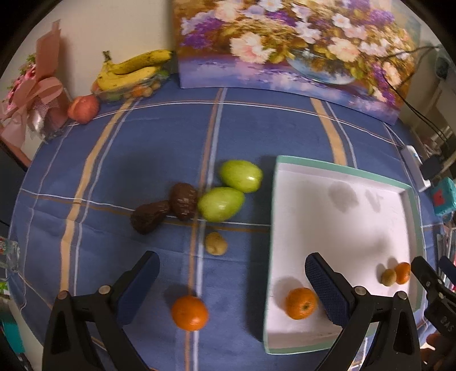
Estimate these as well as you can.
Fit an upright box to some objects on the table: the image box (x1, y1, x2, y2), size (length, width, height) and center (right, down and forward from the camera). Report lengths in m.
dark brown date: [130, 200, 170, 234], [0.050, 0.029, 0.024], [-0.091, 0.034, 0.193] m
dark brown date: [170, 183, 197, 221], [0.040, 0.029, 0.025], [-0.052, 0.020, 0.199] m
green fruit: [219, 160, 263, 193], [0.049, 0.033, 0.030], [0.015, -0.008, 0.210] m

